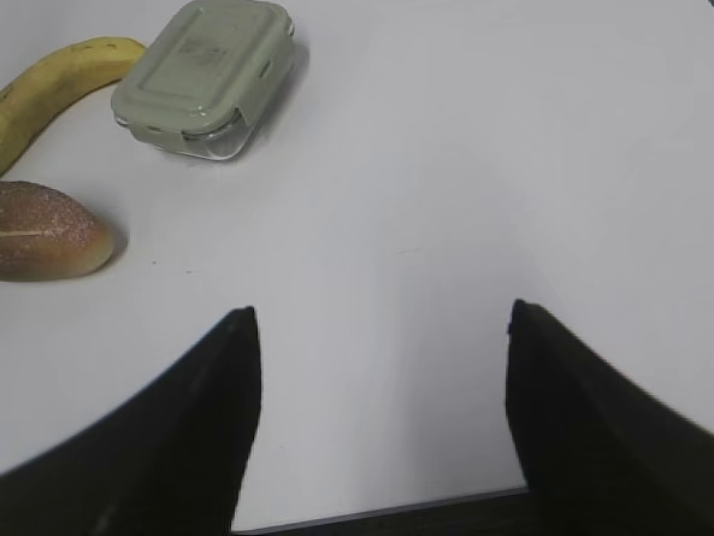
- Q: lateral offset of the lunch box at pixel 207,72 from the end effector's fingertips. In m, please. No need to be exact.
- Left 0.12 m
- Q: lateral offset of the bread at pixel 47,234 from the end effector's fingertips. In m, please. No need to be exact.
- Left 0.21 m
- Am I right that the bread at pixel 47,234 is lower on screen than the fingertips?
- No
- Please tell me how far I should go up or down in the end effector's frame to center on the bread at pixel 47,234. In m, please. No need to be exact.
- Down 0.09 m
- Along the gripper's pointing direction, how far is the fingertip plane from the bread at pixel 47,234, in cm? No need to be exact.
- Approx. 25 cm
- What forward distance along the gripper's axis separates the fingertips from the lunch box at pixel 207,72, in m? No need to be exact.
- Approx. 0.34 m
